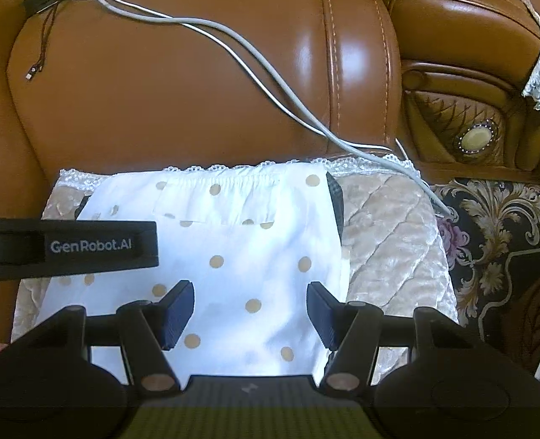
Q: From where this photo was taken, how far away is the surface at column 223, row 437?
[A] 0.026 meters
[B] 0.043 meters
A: B
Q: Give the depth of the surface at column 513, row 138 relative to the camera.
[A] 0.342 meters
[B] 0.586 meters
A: B
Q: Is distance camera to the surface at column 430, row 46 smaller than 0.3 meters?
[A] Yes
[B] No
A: B
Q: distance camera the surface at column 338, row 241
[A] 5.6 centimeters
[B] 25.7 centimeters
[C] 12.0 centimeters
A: B
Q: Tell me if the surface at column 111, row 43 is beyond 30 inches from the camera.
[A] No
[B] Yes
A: A
